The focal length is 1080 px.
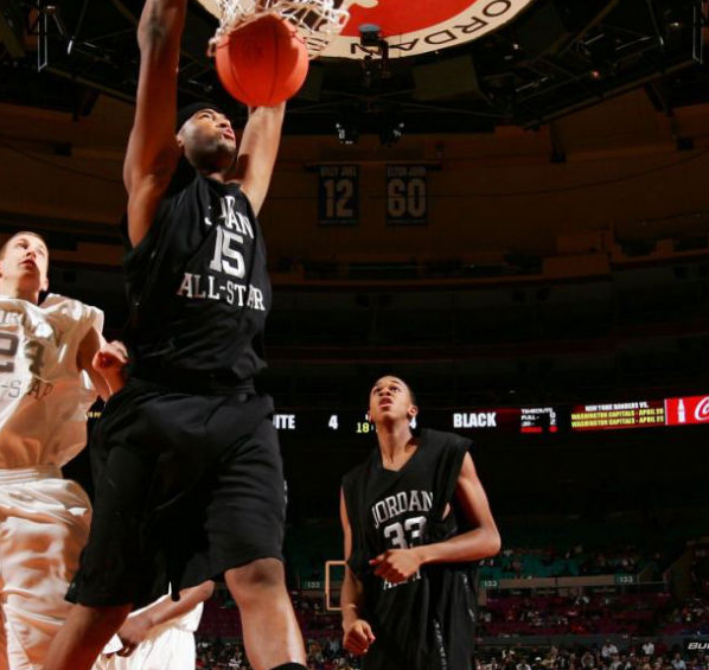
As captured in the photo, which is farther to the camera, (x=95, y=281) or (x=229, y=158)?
(x=95, y=281)

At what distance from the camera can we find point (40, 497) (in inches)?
145

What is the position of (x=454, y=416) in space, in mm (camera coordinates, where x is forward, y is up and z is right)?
(28548, -2176, 2639)

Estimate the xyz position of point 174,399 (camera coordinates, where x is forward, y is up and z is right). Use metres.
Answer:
(2.96, -0.18, -0.50)

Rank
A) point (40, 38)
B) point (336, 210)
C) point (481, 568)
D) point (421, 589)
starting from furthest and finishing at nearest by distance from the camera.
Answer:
point (481, 568) > point (336, 210) > point (40, 38) > point (421, 589)

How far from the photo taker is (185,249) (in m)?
3.08

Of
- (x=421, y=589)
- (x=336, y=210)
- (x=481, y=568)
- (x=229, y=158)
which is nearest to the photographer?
(x=229, y=158)

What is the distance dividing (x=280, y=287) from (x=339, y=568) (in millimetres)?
7690

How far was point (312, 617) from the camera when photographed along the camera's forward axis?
29.8 meters

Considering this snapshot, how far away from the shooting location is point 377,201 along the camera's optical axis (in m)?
28.3

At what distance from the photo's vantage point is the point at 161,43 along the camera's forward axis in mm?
3128

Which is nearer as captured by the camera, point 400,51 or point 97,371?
point 97,371

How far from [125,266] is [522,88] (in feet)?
44.1

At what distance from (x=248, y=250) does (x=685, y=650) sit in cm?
2483

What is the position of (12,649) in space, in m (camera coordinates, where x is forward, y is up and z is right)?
(3.46, -1.04, -1.14)

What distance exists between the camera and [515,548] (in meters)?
32.1

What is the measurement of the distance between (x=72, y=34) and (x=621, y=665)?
1847 centimetres

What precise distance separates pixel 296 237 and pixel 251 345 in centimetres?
2570

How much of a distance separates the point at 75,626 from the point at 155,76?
1571 mm

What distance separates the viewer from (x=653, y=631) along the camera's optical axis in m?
27.6

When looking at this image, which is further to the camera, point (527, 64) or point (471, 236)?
point (471, 236)

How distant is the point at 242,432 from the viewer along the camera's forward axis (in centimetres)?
296

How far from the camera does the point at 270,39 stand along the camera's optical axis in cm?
344
